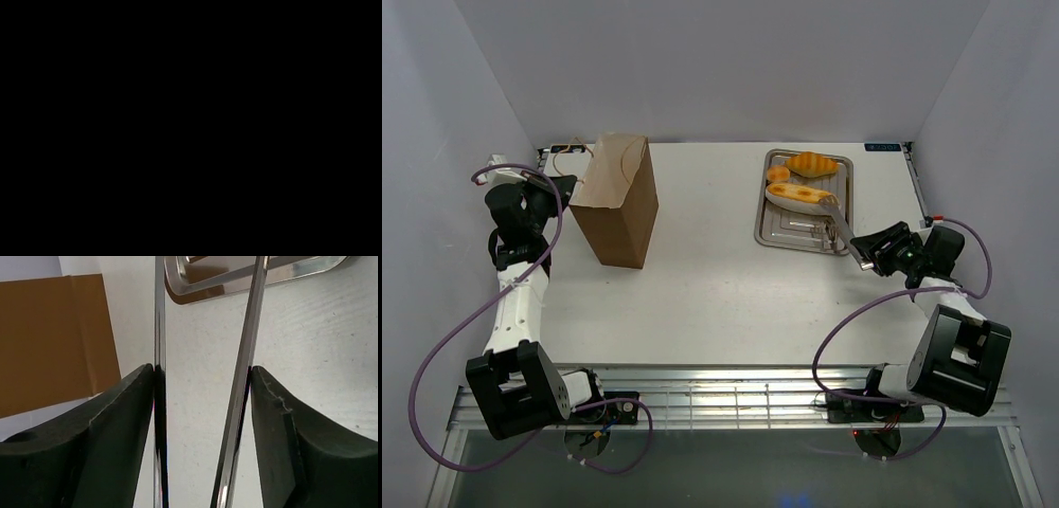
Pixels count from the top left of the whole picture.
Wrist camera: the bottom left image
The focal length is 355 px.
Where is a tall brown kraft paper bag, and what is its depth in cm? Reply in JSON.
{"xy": [19, 338], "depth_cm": 55.4}
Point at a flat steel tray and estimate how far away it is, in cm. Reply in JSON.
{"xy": [289, 261], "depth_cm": 24.1}
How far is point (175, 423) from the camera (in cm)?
46.4
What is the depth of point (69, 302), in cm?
60.1
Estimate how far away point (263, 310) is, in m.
0.279
